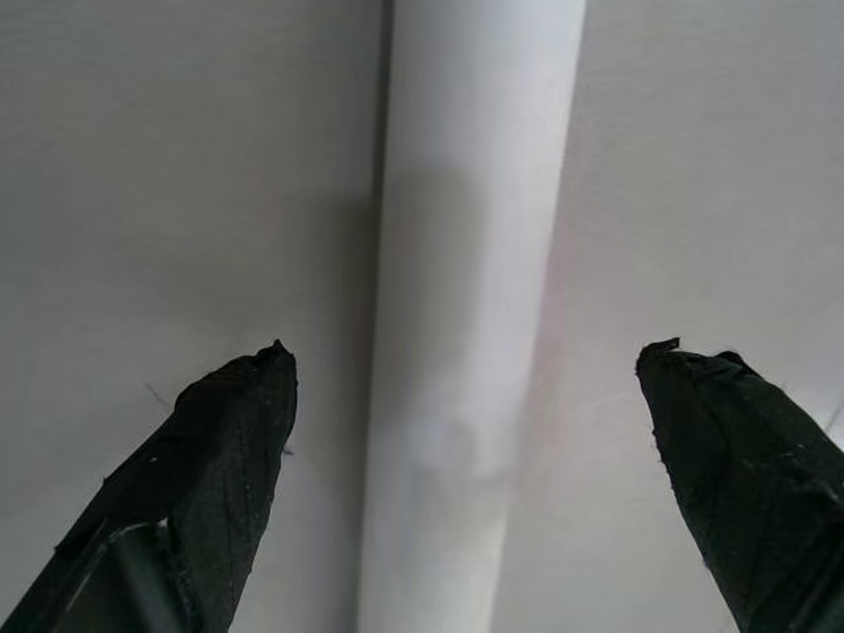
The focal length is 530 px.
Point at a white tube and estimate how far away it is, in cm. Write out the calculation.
Location: (458, 427)
Edge pixels: (378, 310), (537, 320)
Size in the image = sqrt((537 - 378)^2 + (320 - 310)^2) = 159 px
Real size ≈ 4.0 cm
Distance = focal length * real size / size in the image = 530 * 4.0 / 159 = 13.3 cm
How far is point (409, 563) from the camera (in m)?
0.144
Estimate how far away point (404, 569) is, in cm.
14.5
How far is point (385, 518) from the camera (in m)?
0.142
